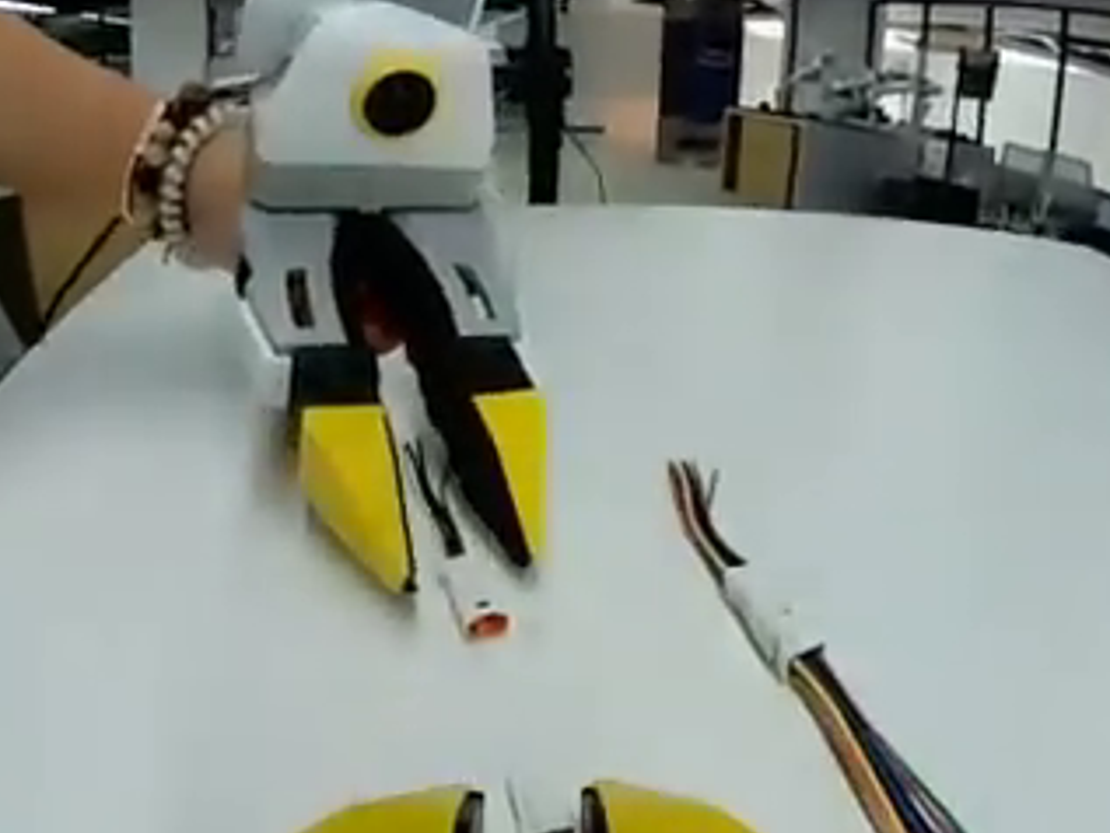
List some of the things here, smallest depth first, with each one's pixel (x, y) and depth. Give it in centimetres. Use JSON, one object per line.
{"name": "beaded bracelet", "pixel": [194, 134], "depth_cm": 24.8}
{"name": "beaded bracelet", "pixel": [145, 169], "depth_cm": 24.8}

